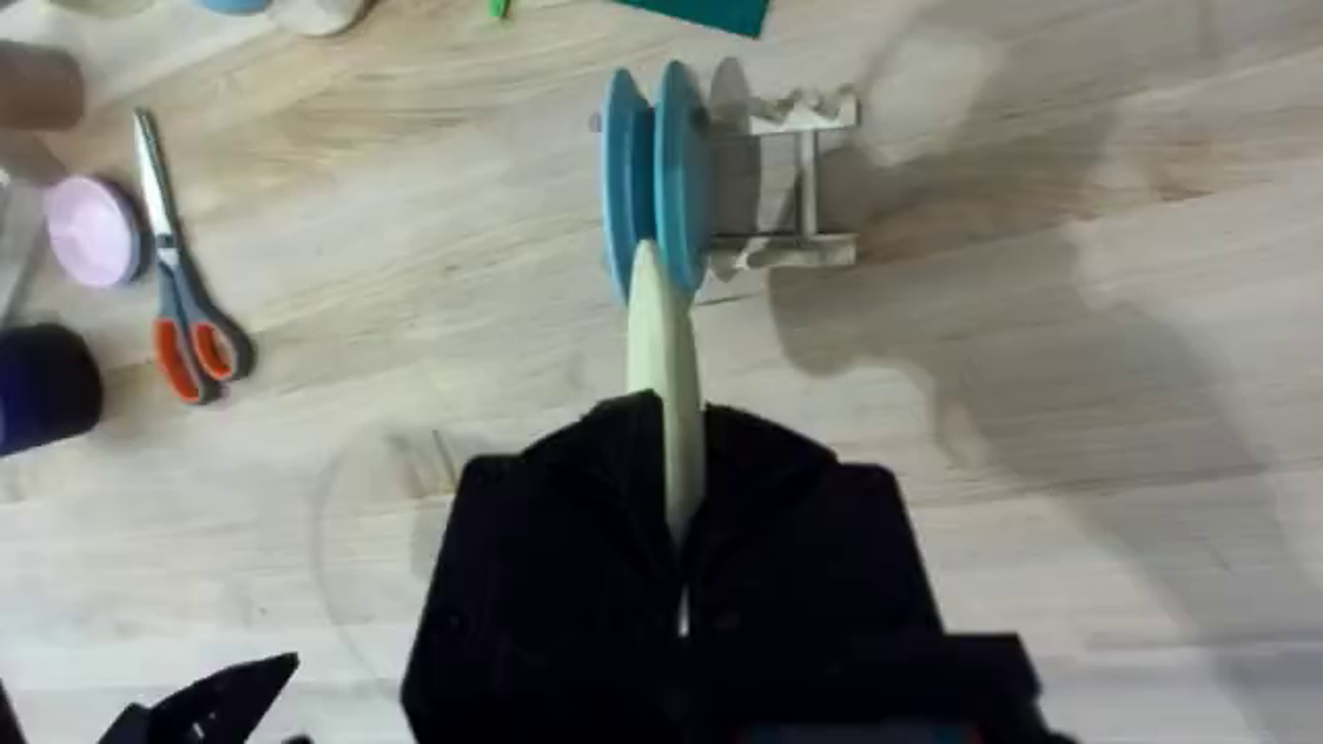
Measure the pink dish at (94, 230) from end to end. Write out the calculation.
True size: about 8.0 cm
Endpoints: (81, 175), (115, 286)
Size in the image = sqrt((115 - 81)^2 + (286 - 175)^2) = 116 px
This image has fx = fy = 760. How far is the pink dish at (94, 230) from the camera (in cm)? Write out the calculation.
Distance from the camera = focal length * true size / size in the image = 760 * 8.0 / 116 = 52.4 cm
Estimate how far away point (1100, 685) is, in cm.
40.6
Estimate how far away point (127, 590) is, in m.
0.647
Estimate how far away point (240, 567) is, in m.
0.597
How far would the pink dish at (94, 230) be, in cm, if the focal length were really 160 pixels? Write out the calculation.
Distance from the camera = focal length * true size / size in the image = 160 * 8.0 / 116 = 11.0 cm
